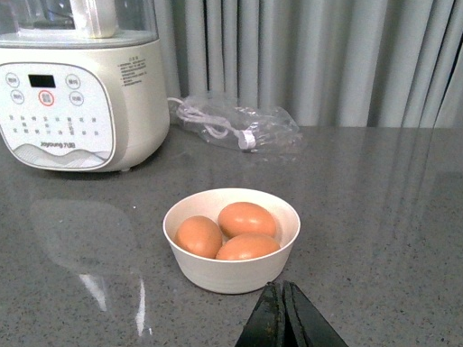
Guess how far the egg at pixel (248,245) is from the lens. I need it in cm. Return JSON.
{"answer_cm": 28.8}
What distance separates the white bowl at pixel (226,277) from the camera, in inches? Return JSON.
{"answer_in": 11.0}
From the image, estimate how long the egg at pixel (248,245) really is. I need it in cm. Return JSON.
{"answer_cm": 4.9}
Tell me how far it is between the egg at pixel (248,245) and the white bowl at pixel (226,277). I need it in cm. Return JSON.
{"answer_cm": 3.0}
